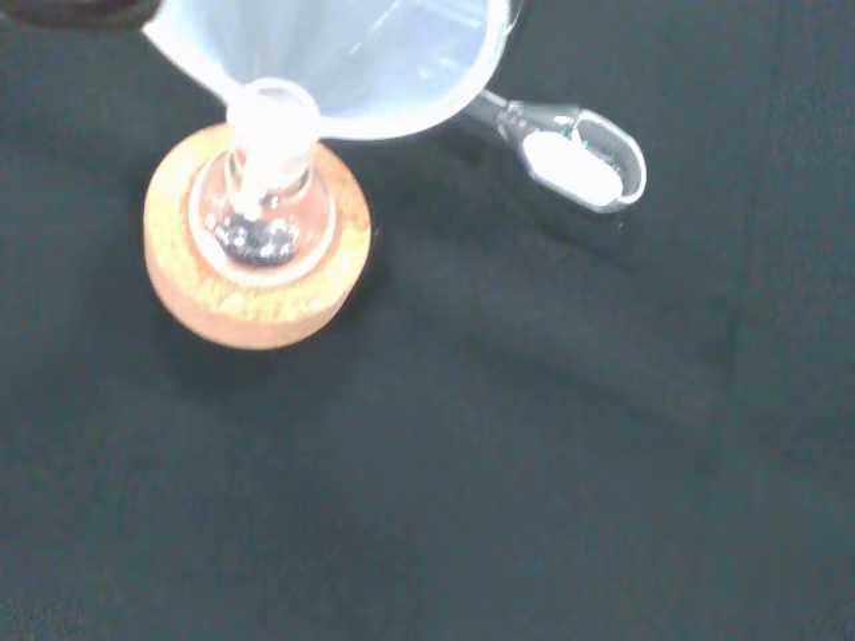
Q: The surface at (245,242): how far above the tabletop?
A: 40 mm.
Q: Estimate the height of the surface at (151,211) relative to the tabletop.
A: 27 mm.
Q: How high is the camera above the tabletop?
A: 299 mm.
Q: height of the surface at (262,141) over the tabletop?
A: 94 mm.
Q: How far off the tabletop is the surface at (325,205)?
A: 44 mm.
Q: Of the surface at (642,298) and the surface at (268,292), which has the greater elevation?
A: The surface at (268,292).
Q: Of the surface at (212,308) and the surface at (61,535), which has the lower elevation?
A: The surface at (61,535).
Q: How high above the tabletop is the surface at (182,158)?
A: 29 mm.
